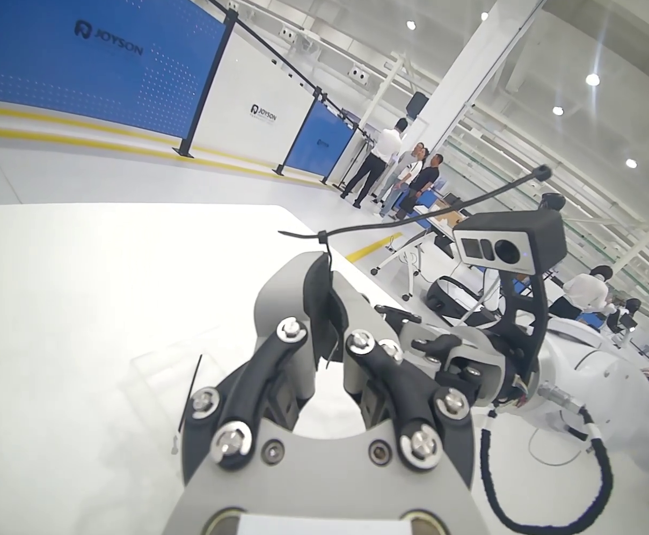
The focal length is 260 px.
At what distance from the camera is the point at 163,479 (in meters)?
0.189

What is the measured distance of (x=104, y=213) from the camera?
37.8 cm

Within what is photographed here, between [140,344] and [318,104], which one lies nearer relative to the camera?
[140,344]

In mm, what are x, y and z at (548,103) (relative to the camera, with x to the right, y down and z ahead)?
(3739, -2751, 3977)

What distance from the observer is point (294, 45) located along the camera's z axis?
453.8 cm

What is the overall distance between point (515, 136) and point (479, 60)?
6.872 feet

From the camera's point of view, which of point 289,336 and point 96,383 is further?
point 96,383

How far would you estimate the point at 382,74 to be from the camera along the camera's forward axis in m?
4.962

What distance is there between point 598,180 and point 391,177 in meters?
3.602

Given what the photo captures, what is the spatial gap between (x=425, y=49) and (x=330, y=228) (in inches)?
158.15

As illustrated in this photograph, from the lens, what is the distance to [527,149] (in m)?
4.498

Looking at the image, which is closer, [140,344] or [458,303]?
[140,344]

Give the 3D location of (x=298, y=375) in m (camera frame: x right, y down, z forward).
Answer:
(-0.009, 0.038, 0.089)

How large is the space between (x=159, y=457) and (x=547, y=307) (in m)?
0.326

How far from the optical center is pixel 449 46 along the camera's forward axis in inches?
159.06

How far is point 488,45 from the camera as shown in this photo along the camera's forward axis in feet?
9.968

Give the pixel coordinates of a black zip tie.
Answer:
[424, 217]

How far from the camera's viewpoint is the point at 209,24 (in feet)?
5.567
